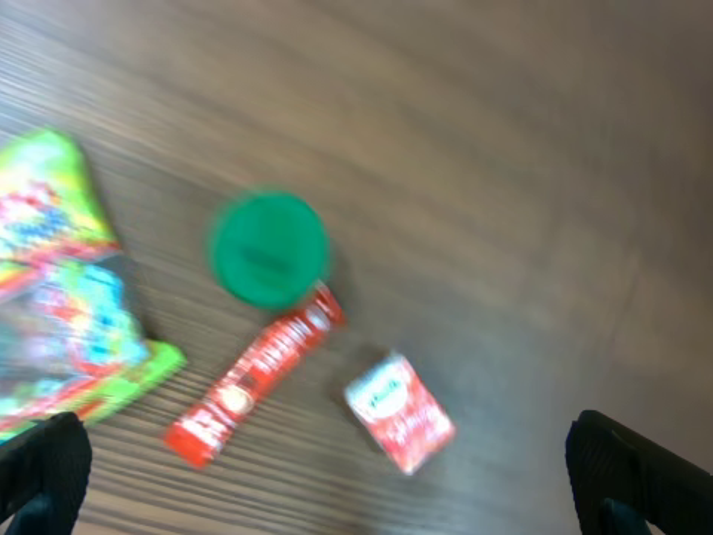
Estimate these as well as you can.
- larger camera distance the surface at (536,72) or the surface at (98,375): the surface at (536,72)
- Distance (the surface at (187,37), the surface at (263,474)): 31.9 centimeters
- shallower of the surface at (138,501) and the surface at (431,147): the surface at (138,501)
